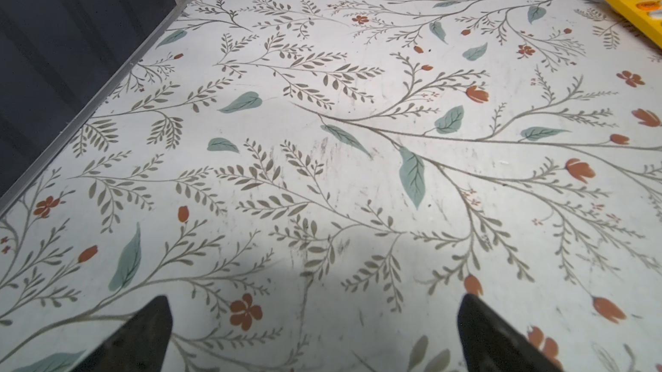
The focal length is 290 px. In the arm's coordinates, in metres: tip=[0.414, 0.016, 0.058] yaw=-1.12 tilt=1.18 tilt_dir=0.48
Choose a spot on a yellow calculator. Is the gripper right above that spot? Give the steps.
Yellow calculator: at (654, 10)
Going straight down, the gripper lands at: (317, 340)
Gap right in the image ≈ 0.283 m
Gap up in the image ≈ 0.210 m
Image right, in the arm's axes = (cos(yaw), sin(yaw)) = (cos(-1.12), sin(-1.12)) = (0.436, -0.900)
Image up, in the arm's axes = (-sin(yaw), cos(yaw)) = (0.900, 0.436)
Move = gap right × image right + gap up × image up = 0.283 × (0.436, -0.900) + 0.210 × (0.900, 0.436) = (0.312, -0.163) m
Goal = tip + move = (0.414, 0.016) + (0.312, -0.163) = (0.726, -0.147) m
Distance to move = √(0.312² + (-0.163)²) = 0.352 m
Lined up (within 0.02 m)? 0.352 ≥ 0.02, so no
